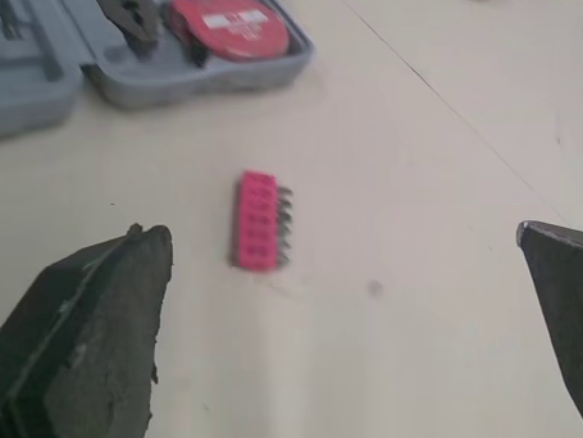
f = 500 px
the spot at (122, 90) depth (from camera) (cm) ... 21.8
nearer of the spot at (296, 377) and the spot at (333, 259) ... spot at (296, 377)
the spot at (89, 83) z-depth (cm) ... 22.6
measured distance the spot at (308, 238) to the spot at (564, 293) (cm) ... 13.1
dist the spot at (122, 90) to the spot at (333, 259) (cm) ... 11.6
the spot at (308, 238) depth estimate (cm) ... 20.8
sensor-to-spot at (543, 206) distance (cm) ... 27.4
the spot at (564, 293) range from camera (cm) ... 8.3
